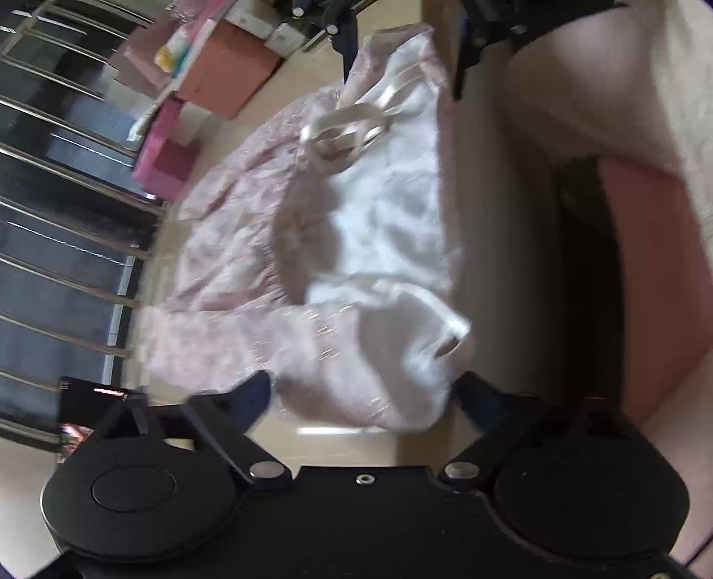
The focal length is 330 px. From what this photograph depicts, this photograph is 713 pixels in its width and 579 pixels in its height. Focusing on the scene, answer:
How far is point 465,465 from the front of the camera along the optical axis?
0.198 feet

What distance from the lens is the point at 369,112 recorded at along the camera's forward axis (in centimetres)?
17.2

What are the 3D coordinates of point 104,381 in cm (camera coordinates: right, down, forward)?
(-69.6, 23.6, 66.2)

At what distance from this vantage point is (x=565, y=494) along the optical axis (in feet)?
0.151

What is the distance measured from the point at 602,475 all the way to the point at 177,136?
0.896 meters

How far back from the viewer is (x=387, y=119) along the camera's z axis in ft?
0.558

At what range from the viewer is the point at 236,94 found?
477 mm

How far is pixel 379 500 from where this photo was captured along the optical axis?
5.3cm

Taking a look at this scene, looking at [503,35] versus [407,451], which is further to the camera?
[503,35]

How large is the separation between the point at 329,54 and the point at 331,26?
0.148 m

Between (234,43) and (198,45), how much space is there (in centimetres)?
6.9

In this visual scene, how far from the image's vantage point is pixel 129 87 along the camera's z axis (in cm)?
54.8

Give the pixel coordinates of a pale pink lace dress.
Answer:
(248, 248)

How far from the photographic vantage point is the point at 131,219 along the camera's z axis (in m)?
0.766

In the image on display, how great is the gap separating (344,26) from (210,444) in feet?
0.812

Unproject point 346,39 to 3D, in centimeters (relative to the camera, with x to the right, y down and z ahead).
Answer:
(-1.3, -17.9, 18.3)

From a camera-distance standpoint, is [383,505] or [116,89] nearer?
[383,505]

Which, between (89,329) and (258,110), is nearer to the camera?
(258,110)
